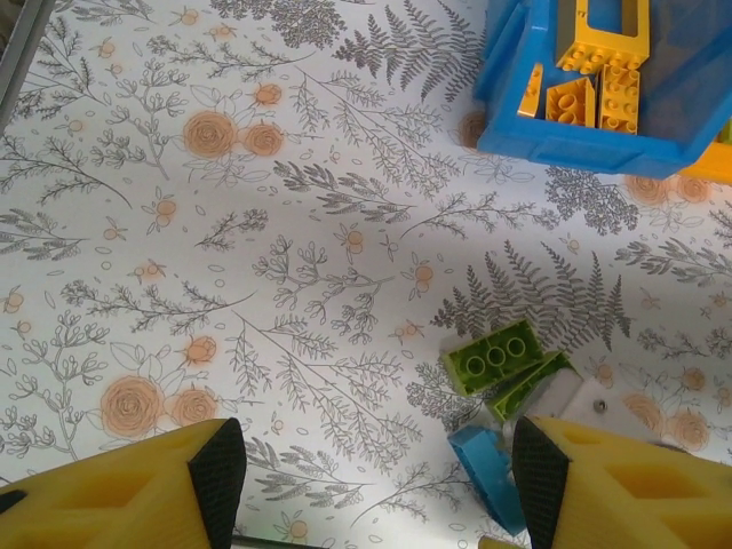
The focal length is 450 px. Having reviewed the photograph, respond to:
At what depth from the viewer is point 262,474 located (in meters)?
0.294

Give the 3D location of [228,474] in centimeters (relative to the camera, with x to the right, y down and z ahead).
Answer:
(-2.7, 3.8, 8.5)

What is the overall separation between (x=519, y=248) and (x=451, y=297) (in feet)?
0.227

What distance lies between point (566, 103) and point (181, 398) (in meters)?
0.360

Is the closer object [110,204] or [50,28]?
[110,204]

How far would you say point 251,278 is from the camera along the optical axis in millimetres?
320

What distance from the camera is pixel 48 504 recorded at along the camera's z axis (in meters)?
0.060

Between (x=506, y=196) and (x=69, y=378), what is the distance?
34.1 cm

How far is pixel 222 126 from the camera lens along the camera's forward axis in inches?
13.46

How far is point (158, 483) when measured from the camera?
0.065m

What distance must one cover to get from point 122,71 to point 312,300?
233mm

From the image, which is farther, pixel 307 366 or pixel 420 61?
pixel 420 61

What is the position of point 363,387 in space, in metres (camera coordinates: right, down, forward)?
(-0.005, 0.078, 0.313)

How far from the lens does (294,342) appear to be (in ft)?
1.030

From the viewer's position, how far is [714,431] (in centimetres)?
33.4

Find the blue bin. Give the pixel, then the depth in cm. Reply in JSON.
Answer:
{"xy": [596, 143], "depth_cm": 31.0}

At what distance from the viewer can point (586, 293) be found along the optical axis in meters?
0.346

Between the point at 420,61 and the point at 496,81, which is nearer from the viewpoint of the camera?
the point at 496,81
